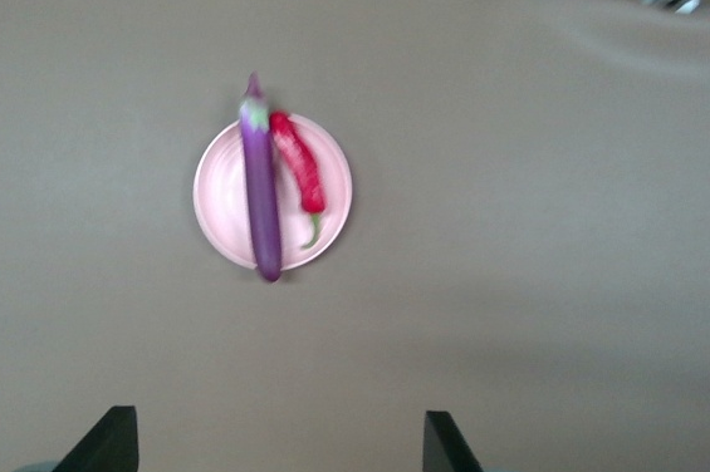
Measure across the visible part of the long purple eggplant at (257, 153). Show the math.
Physical size ~ 24.8 cm
Opposite edges: (250, 77), (270, 281)
Apparent size = sqrt((270 - 250)**2 + (281 - 77)**2) = 205 px
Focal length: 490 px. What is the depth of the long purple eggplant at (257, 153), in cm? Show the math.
Depth = focal length * physical size / apparent size = 490 * 24.8 / 205 = 59.3 cm
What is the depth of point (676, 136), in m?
0.638
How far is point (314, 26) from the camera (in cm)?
63.2
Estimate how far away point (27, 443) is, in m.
0.663
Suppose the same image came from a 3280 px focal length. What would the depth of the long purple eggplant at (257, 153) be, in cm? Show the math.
Depth = focal length * physical size / apparent size = 3280 * 24.8 / 205 = 396.8 cm
